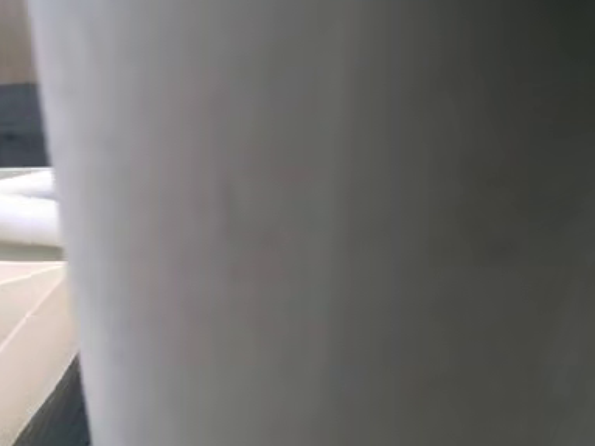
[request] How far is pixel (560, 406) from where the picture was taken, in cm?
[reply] approx. 5.2 cm
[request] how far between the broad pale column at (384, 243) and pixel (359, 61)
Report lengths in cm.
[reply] approx. 1.3 cm
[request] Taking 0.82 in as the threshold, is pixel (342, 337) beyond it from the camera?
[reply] yes
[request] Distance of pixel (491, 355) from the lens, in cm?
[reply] approx. 4.8 cm
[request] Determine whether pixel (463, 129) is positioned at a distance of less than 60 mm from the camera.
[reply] yes
